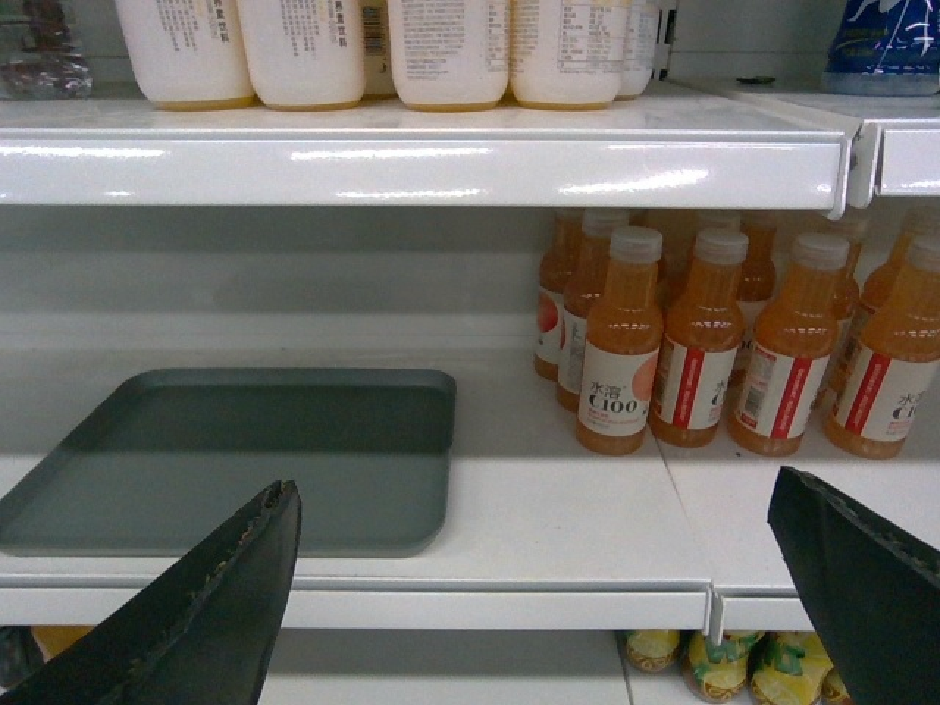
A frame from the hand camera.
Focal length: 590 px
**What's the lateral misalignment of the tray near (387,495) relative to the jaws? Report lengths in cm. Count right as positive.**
-9.1

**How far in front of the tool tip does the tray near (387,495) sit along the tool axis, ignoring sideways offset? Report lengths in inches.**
11.0

